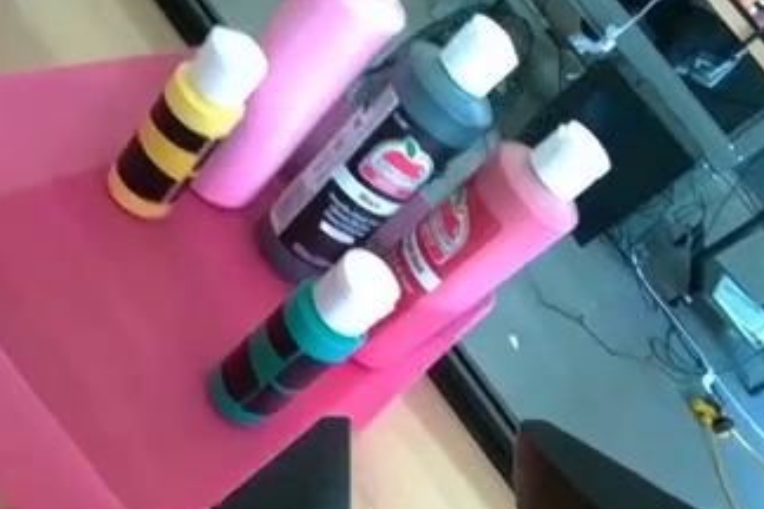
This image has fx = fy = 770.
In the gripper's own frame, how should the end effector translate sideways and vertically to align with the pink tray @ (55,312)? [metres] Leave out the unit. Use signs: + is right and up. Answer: (-0.141, -0.052)
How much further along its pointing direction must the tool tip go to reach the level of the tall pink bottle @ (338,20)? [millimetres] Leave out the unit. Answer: 259
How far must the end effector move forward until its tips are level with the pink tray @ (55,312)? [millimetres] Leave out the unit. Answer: 202
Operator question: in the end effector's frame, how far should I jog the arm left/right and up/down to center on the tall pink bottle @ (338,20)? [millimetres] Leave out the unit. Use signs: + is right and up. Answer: (-25, 62)
